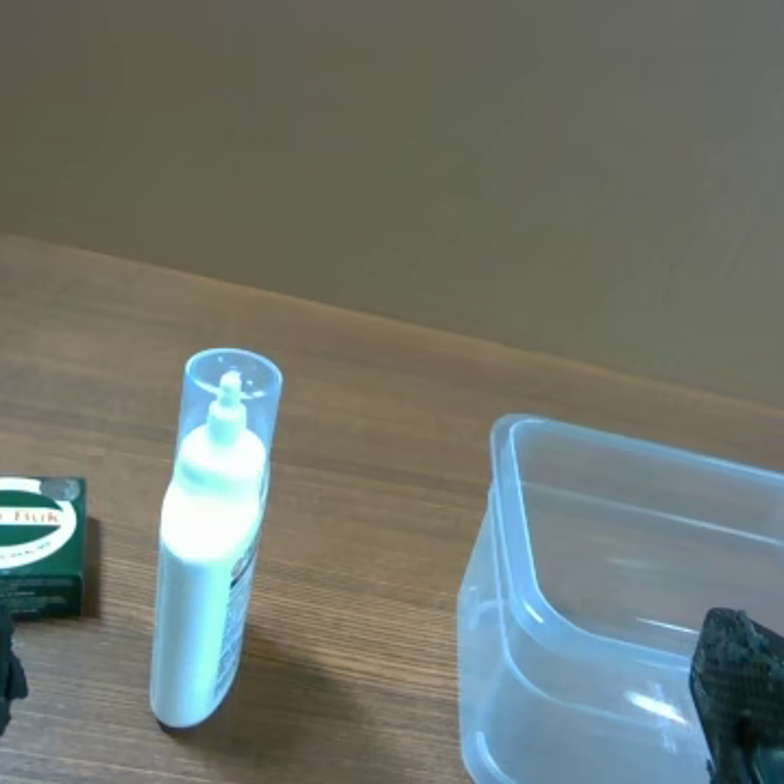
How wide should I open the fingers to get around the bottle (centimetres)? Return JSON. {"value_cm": 2.9}
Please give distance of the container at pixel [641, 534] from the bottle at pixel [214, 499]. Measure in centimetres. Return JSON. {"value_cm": 21.4}
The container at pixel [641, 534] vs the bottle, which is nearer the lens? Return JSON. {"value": "bottle"}
